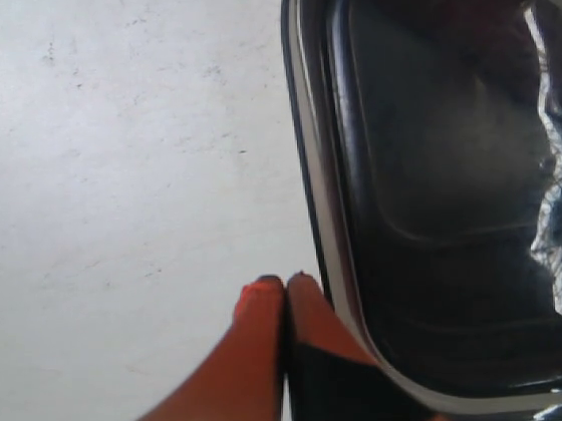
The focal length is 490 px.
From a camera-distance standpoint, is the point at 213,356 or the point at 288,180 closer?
the point at 213,356

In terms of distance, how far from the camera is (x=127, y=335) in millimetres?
245

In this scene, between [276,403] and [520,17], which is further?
[520,17]

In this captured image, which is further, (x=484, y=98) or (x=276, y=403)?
(x=484, y=98)

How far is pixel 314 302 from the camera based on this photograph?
101 millimetres

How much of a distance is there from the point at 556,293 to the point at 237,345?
0.16 meters

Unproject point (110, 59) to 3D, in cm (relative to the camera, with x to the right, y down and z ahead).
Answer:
(-6.9, -6.1, 19.7)

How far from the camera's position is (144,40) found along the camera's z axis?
7.63 inches

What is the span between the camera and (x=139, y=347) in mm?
247

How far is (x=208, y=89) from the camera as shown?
199 mm

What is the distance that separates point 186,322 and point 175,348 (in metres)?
0.02

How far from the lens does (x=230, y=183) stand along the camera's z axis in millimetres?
213

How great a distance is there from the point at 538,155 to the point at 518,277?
48 mm

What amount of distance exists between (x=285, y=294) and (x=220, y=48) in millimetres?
123

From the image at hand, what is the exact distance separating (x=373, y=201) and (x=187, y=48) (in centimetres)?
9.7

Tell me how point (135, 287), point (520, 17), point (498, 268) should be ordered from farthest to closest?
point (135, 287)
point (498, 268)
point (520, 17)

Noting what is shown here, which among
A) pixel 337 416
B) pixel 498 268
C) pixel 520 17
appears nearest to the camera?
pixel 337 416

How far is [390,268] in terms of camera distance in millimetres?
203

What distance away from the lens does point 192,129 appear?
0.675ft

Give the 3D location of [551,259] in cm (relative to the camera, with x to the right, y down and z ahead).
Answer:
(10.6, 1.9, 19.7)

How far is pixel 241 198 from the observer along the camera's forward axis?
0.707 feet

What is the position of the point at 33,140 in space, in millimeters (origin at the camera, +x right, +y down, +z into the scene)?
(-106, -30, 212)

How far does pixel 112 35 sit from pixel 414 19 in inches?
4.62
